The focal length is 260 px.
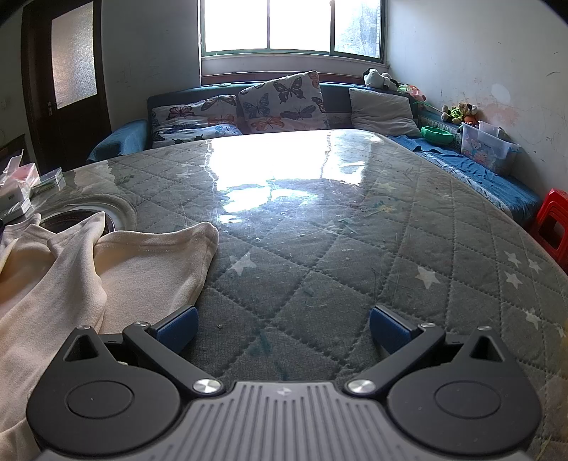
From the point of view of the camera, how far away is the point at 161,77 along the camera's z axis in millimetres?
1544

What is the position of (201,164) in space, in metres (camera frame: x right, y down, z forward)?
(-0.125, -0.125, 0.376)

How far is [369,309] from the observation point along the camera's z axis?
164 mm

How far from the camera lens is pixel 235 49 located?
2.092m

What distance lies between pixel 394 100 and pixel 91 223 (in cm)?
233.0

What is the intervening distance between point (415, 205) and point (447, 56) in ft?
8.121

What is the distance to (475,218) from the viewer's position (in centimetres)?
25.7

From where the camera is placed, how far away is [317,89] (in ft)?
5.629

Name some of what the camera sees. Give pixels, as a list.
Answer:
- red stool (552,223)

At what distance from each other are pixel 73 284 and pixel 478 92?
8.148 feet

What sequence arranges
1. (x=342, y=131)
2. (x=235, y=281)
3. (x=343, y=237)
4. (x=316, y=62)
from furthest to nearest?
(x=316, y=62)
(x=342, y=131)
(x=343, y=237)
(x=235, y=281)

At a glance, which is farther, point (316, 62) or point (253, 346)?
point (316, 62)

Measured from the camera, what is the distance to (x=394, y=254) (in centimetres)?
20.8

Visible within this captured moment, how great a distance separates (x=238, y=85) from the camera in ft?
5.495

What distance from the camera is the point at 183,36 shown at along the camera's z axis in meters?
1.406

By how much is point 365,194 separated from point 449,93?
2.388 metres

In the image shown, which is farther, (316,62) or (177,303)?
(316,62)

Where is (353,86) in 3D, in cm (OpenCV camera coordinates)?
(59.2, -136.4, 188.9)
